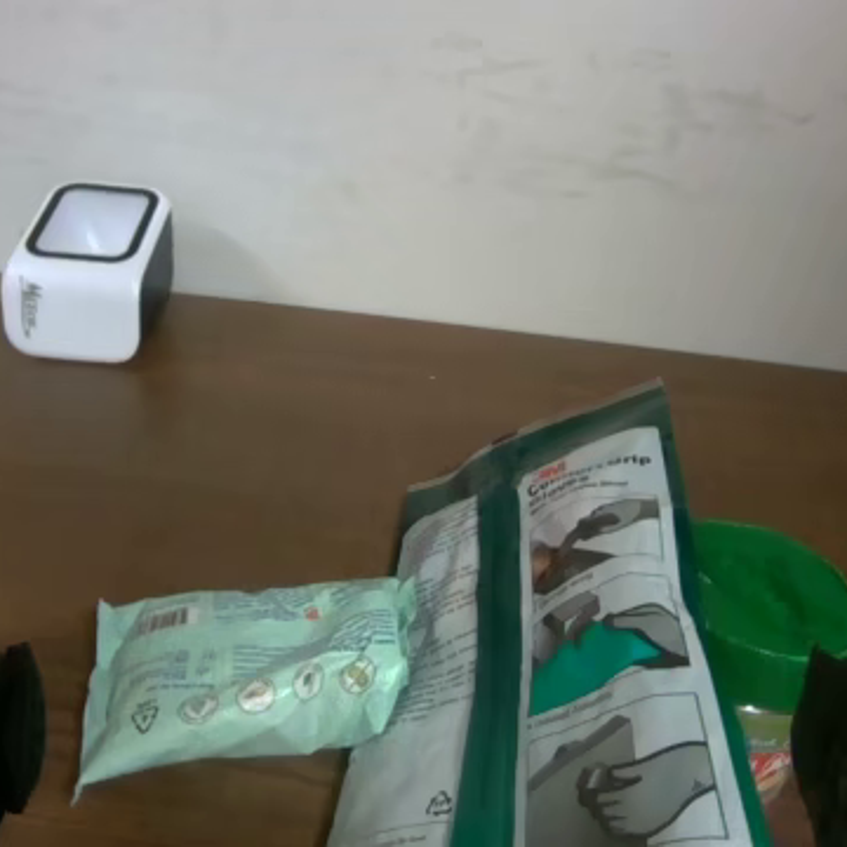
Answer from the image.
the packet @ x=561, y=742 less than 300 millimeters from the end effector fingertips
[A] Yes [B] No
A
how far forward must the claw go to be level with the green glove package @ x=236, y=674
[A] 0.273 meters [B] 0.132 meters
B
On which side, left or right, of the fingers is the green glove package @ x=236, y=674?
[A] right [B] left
B
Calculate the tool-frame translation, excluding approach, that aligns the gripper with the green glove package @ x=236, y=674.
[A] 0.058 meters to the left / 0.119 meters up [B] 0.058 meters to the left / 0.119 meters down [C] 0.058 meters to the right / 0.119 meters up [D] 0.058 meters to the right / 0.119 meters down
B
